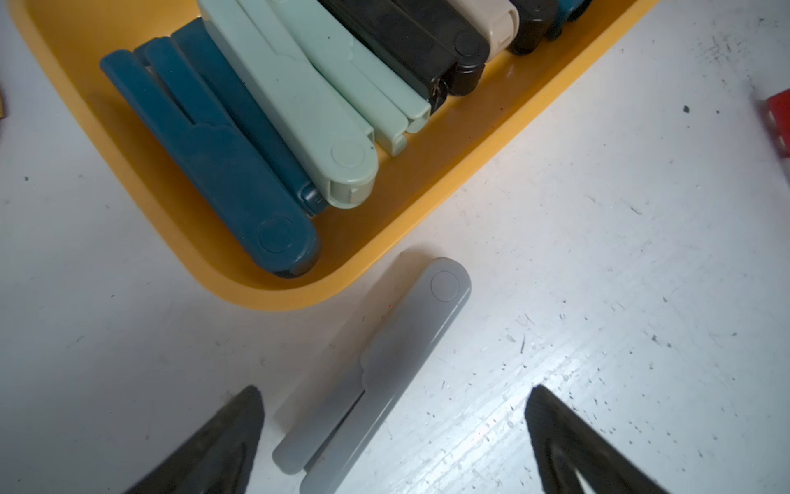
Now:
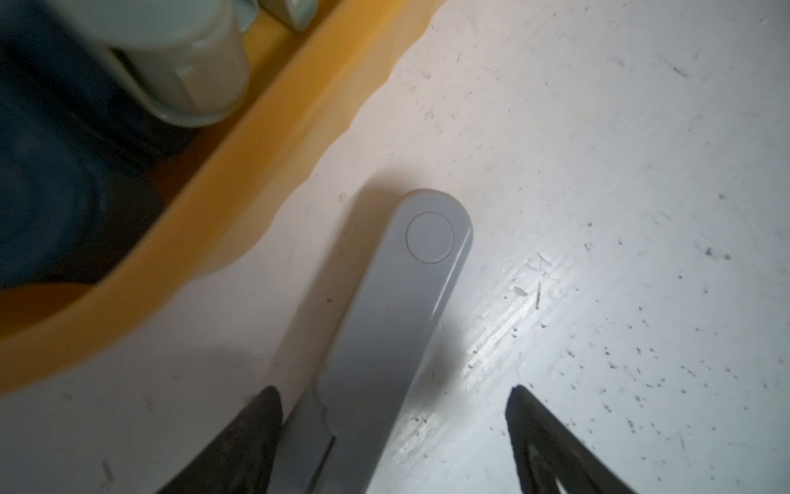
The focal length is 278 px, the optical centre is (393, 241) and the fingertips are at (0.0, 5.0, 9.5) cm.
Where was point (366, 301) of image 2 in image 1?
[400, 314]
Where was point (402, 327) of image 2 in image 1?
[418, 335]
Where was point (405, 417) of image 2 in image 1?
[419, 408]
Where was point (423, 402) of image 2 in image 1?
[435, 401]
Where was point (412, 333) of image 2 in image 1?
[424, 340]
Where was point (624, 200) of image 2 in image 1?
[590, 289]
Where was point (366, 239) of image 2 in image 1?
[408, 280]
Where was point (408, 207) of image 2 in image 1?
[435, 266]
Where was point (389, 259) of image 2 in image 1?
[419, 293]
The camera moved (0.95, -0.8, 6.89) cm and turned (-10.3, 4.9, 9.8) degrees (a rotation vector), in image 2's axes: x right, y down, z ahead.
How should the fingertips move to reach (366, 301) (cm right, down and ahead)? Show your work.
In image 1: (400, 314)
Lens distortion: small, but non-square pixels can throw off triangulation
Estimated depth ~ 9.1 cm
Right of the camera ~ -0.9 cm
Down from the camera ~ 1.8 cm
Offset = (right, down, depth) - fingertips = (-0.9, 1.8, 9.1) - (0.0, 5.0, 9.5) = (-0.9, -3.2, -0.4) cm
Between the fingers? no
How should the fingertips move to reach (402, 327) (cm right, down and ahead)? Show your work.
In image 1: (418, 335)
Lens distortion: small
Corrected for the turn = (418, 335) rotated by (10.3, -4.9, -9.8) degrees = (404, 278)
Parallax in y = 278 - 327 = -49 px
Pixels from centre = 278 - 241 = 37 px
Depth = (focal length * move down - pixels from centre * move ahead) / parallax = (278 * (-0.8) - 37 * 6.89) / (-49) = (-222.4 - 254.93) / (-49) = -477.33 / (-49) = 9.7 cm
Right of the camera ~ 0.3 cm
Down from the camera ~ 2.8 cm
Offset = (right, down, depth) - fingertips = (0.3, 2.8, 9.7) - (0.0, 5.0, 9.5) = (0.3, -2.2, 0.2) cm
Between the fingers? no
